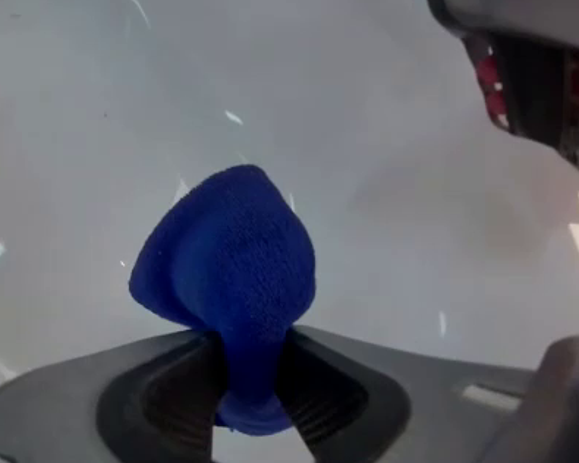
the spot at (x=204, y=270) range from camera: 8.2 cm.
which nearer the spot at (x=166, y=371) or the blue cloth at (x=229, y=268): The spot at (x=166, y=371).
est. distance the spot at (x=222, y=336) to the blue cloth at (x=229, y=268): 3.0 cm.
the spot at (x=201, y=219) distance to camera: 8.3 cm.
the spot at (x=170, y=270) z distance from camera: 8.7 cm.
